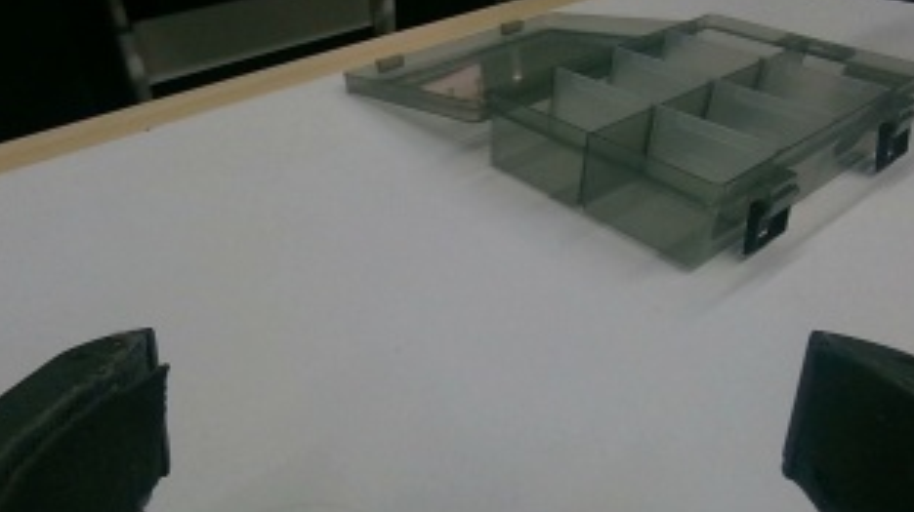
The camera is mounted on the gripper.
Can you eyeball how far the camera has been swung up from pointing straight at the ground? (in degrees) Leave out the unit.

53

